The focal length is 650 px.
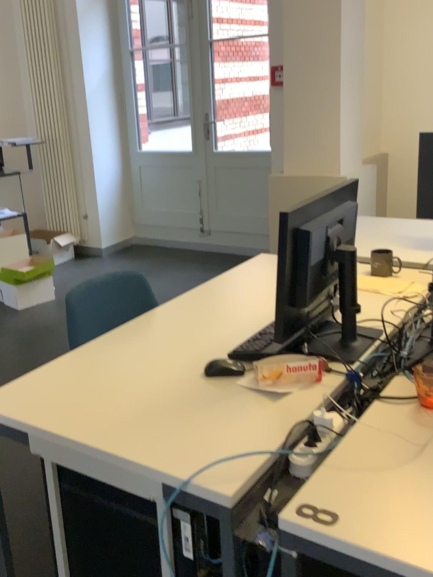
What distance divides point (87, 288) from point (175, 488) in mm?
1066

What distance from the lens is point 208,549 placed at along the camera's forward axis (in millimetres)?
1455

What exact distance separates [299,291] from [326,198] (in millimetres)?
311

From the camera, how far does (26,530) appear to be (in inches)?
90.5

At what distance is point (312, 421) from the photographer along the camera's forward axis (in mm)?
1536

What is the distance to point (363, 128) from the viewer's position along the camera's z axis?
4.32m

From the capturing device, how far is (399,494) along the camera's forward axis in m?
1.25

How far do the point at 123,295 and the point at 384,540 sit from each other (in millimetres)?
1346

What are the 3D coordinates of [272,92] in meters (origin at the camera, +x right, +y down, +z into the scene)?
(0.32, -1.11, 3.62)

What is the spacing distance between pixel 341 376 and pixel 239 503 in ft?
1.83

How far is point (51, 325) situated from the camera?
13.9 feet

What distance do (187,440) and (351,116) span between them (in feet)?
8.13

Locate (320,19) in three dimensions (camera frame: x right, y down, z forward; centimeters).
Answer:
(55, -142, 338)

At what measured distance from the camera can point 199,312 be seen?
2250mm

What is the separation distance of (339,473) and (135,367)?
728mm

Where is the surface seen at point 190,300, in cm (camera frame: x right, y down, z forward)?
(-10, 5, 237)

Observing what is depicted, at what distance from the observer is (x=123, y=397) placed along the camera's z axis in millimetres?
1673

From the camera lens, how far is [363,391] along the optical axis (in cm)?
175

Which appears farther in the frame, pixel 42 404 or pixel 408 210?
pixel 408 210
